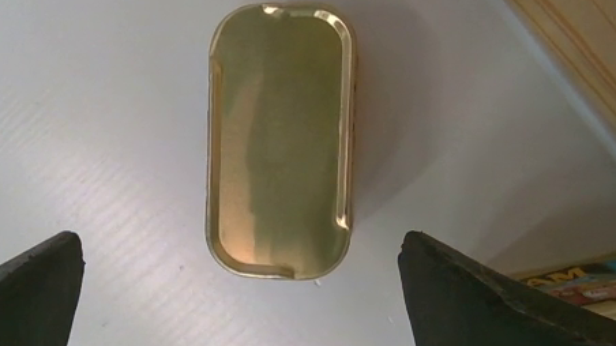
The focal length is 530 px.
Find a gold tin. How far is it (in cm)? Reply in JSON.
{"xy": [280, 57], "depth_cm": 18.1}
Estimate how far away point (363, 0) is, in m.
0.222
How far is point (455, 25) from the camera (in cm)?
21.7
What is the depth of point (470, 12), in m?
0.215
